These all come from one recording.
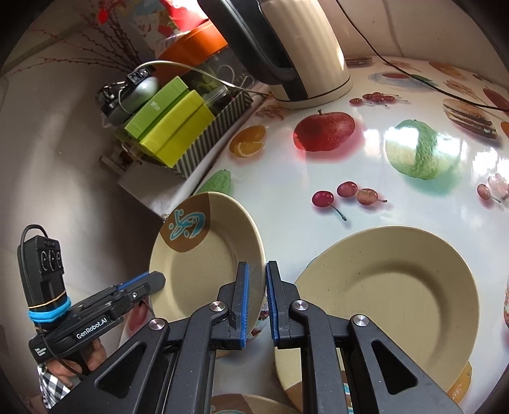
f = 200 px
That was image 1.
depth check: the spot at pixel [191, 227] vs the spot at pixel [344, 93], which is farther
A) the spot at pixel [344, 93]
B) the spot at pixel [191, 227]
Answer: A)
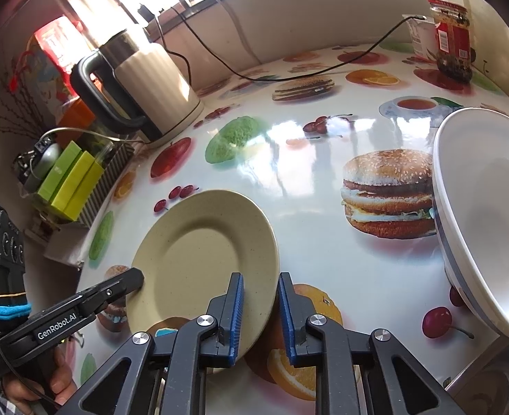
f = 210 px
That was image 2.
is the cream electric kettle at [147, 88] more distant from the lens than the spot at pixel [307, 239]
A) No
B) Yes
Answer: B)
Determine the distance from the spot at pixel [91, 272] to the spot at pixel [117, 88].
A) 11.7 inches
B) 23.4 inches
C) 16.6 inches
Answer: A)
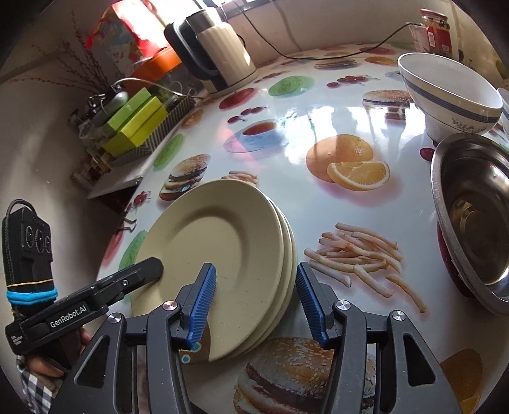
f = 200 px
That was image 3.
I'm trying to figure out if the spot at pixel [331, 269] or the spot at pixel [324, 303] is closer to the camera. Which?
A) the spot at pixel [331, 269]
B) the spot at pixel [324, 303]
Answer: B)
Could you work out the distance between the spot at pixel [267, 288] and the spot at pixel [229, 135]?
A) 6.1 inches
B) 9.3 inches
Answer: B)
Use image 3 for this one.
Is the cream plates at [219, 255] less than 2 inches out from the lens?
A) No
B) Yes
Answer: A)
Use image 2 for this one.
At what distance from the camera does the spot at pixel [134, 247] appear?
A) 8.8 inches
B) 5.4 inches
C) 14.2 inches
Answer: A)
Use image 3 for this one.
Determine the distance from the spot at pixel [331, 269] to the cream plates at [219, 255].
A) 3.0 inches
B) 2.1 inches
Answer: A)
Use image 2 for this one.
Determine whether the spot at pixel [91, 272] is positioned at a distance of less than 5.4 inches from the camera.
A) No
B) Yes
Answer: A)
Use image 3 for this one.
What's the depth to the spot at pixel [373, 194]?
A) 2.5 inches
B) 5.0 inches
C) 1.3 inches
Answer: B)
